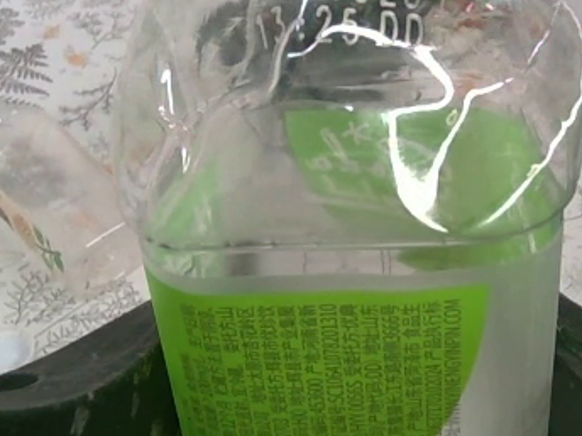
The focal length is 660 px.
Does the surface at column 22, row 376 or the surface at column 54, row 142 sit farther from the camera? surface at column 54, row 142
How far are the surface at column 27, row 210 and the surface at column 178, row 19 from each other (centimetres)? 38.3
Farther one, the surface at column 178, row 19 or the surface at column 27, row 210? surface at column 27, row 210
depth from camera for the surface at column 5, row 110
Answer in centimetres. 46.8
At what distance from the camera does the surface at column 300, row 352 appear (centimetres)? 7.3
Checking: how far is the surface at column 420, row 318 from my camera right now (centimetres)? 7.0
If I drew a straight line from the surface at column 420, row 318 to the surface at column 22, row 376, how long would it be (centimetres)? 4.8
